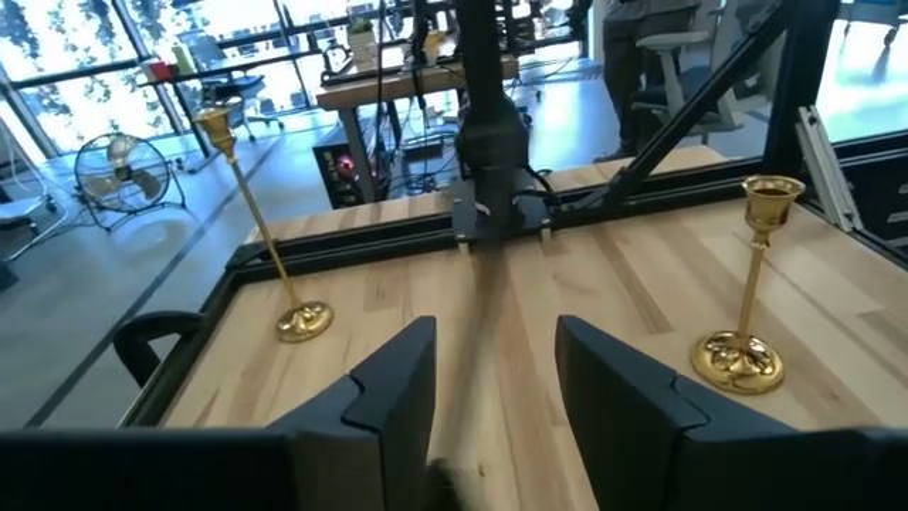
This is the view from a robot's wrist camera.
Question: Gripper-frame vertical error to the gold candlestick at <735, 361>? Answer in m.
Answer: Down by 0.153 meters

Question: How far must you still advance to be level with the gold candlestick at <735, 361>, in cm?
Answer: 23.1 centimeters

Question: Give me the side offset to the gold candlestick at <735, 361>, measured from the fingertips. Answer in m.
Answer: Right by 0.220 meters

